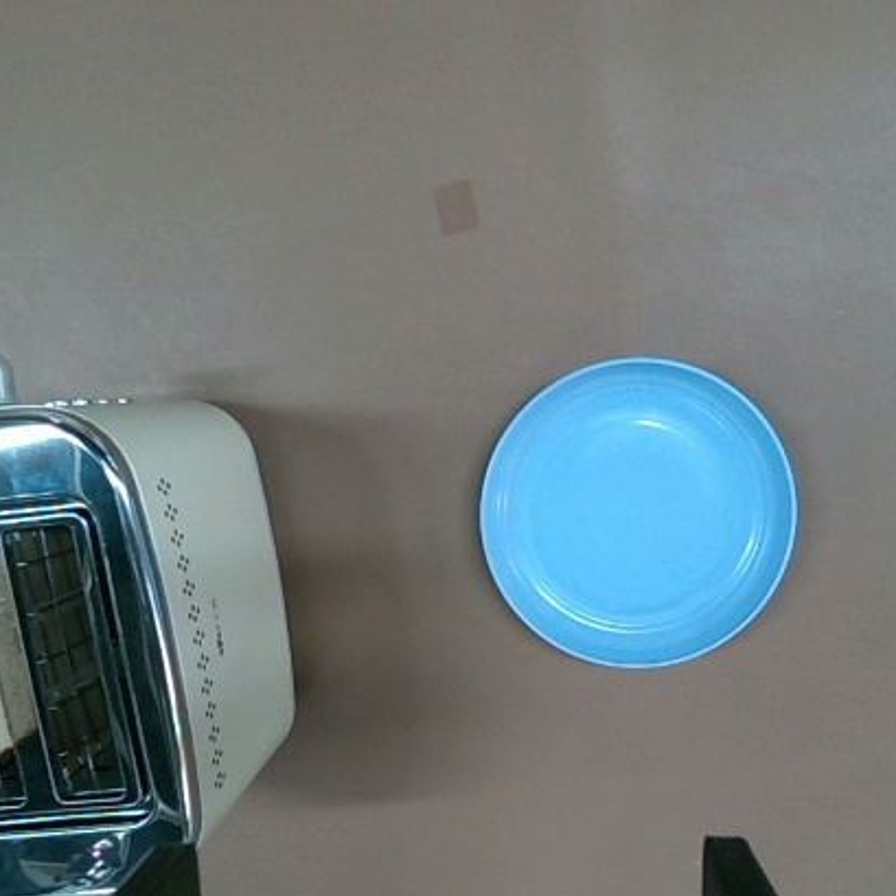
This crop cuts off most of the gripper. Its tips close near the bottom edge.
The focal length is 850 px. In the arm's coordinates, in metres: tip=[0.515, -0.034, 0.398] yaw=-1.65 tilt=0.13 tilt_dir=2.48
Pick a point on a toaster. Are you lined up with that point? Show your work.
Toaster: at (207, 590)
Spot straight below the gripper: (537, 512)
Offset right in the picture ≈ -0.172 m
Offset up in the picture ≈ -0.020 m
Picture right, in the arm's axes = (cos(yaw), sin(yaw)) = (cos(-1.65), sin(-1.65)) = (-0.079, -0.997)
Picture up, in the arm's axes = (-sin(yaw), cos(yaw)) = (0.997, -0.079)
Move = offset right × picture right + offset up × picture up = -0.172 × (-0.079, -0.997) + (-0.020) × (0.997, -0.079) = (-0.006, 0.173) m
Goal = tip + move = (0.515, -0.034) + (-0.006, 0.173) = (0.509, 0.139) m
Length of the move = √((-0.006)² + 0.173²) = 0.173 m
Lined up (within 0.02 m)? 0.173 ≥ 0.02, so no
